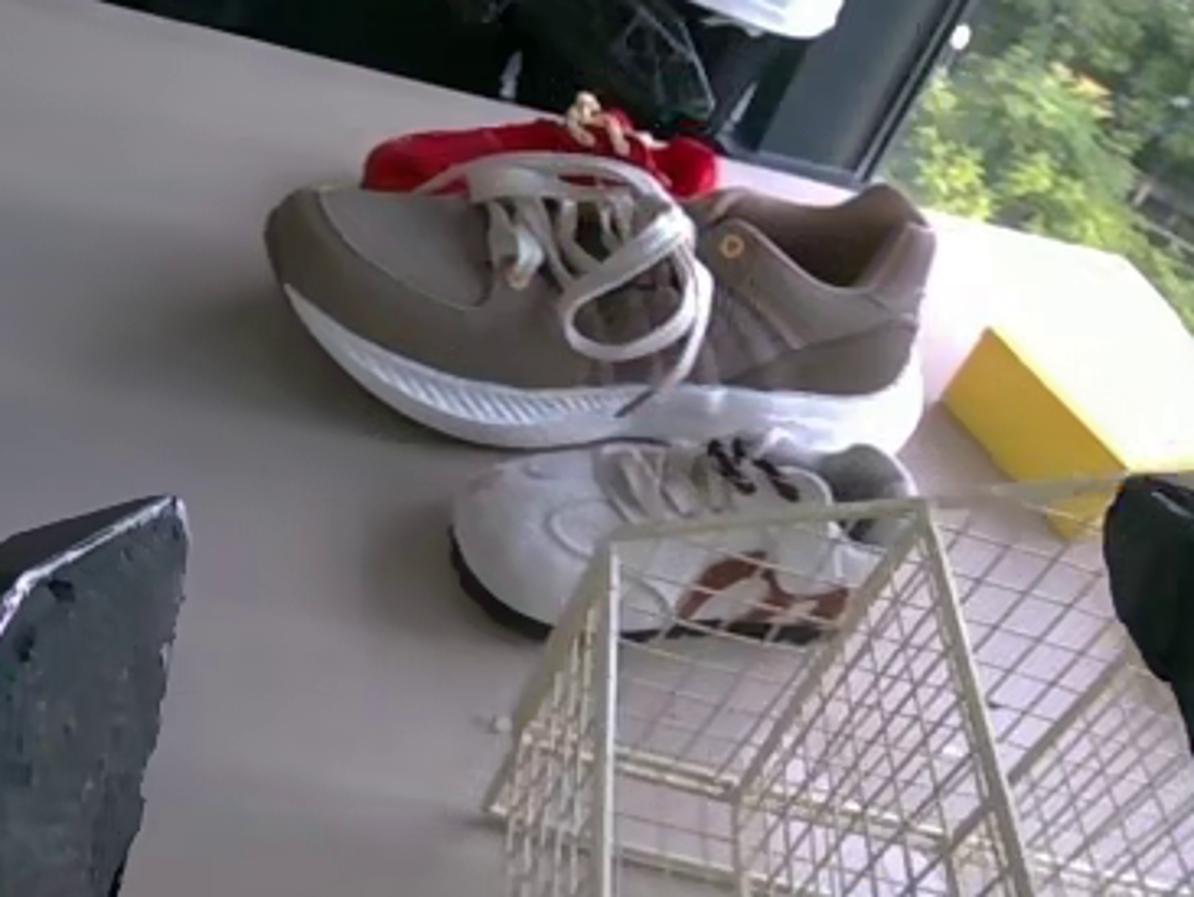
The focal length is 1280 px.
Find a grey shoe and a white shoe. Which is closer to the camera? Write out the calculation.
Grey shoe: pixel (546, 308), depth: about 43.0 cm
White shoe: pixel (771, 575), depth: about 38.8 cm
Depths: 38.8 < 43.0
Closer: white shoe
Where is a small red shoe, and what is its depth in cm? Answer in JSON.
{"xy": [409, 161], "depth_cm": 49.2}
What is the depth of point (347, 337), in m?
0.433
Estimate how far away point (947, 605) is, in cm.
28.4
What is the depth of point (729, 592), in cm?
38.6
